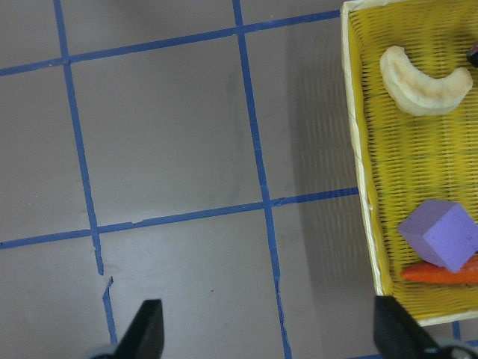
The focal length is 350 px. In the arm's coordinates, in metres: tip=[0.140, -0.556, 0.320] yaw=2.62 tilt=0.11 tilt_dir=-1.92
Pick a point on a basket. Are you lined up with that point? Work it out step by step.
Basket: at (412, 160)
Where the gripper would land: (256, 224)
Error right in the picture ≈ 0.209 m
Error up in the picture ≈ 0.081 m
Picture right, in the arm's axes = (cos(yaw), sin(yaw)) = (cos(2.62), sin(2.62)) = (-0.867, 0.498)
Picture up, in the arm's axes = (-sin(yaw), cos(yaw)) = (-0.498, -0.867)
Move = error right * picture right + error up * picture up = 0.209 * (-0.867, 0.498) + 0.081 * (-0.498, -0.867) = (-0.222, 0.034) m
Goal = tip + move = (0.140, -0.556) + (-0.222, 0.034) = (-0.082, -0.522) m
Distance to move = sqrt((-0.222)^2 + 0.034^2) = 0.225 m
Lined up (within 0.02 m)? 0.225 >= 0.02, so no
